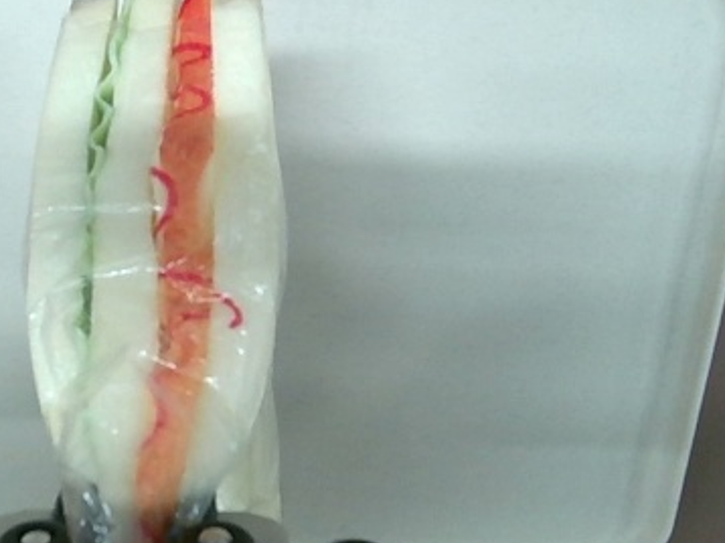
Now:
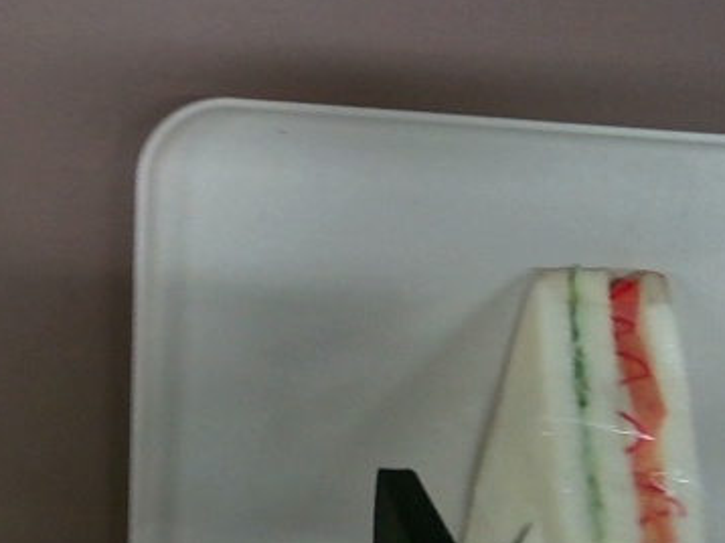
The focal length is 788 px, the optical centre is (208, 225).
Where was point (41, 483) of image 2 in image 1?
out of view
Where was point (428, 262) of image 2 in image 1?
hidden
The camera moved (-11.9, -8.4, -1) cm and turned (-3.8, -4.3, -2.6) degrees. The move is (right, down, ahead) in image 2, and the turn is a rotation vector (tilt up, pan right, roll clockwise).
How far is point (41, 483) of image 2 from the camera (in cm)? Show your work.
Same point in image 1: out of view, so can't triangulate
Estimated depth ≈ 36.4 cm
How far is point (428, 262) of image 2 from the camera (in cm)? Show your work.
Same point in image 1: hidden, so can't triangulate
Estimated depth ≈ 30.8 cm
